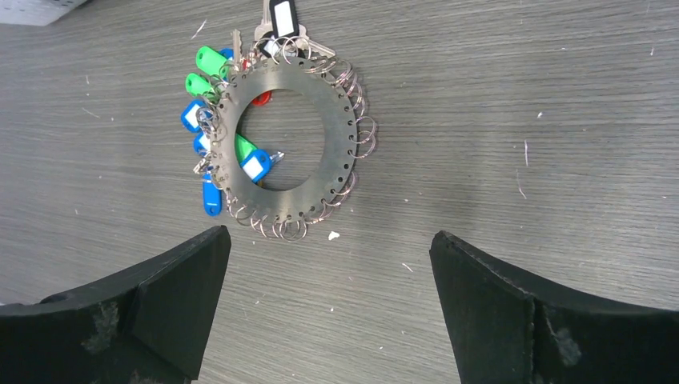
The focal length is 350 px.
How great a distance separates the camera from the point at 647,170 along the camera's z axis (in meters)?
0.198

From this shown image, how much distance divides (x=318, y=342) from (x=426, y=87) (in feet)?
0.739

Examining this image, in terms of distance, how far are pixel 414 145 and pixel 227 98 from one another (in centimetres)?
17.1

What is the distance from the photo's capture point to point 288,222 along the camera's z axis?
11.82 inches

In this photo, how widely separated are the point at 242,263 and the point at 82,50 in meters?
0.337

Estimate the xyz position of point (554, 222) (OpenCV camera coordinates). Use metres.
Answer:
(0.140, 0.017, 0.219)

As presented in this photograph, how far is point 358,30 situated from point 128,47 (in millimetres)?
274

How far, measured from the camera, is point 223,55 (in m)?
0.323

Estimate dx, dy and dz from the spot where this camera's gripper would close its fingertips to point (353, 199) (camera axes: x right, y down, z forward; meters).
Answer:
(0.018, -0.015, 0.128)

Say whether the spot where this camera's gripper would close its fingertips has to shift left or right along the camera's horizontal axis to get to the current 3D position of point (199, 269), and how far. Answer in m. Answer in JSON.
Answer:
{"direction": "left", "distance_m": 0.044}

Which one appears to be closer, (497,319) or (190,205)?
(497,319)

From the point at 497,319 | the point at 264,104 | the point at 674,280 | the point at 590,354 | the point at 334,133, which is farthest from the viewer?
the point at 264,104

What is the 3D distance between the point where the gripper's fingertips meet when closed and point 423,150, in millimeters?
133

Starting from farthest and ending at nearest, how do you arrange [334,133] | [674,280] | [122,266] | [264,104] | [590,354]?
[122,266], [264,104], [334,133], [674,280], [590,354]

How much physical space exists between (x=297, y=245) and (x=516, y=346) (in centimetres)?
23.4

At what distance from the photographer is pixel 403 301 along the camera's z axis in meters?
0.264

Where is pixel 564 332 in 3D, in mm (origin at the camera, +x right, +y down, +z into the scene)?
(43, 25, 64)

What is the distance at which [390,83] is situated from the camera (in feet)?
0.850

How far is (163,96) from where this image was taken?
0.361 metres

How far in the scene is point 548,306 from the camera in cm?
6.9

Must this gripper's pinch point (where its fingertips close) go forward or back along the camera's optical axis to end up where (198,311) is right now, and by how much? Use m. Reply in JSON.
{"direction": "back", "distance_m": 0.031}

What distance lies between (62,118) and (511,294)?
54.6 cm

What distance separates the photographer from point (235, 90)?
0.308 m

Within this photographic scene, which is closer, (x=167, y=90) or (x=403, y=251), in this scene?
(x=403, y=251)

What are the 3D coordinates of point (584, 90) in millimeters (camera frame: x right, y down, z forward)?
(152, -65, 208)

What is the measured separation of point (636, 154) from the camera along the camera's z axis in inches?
7.85
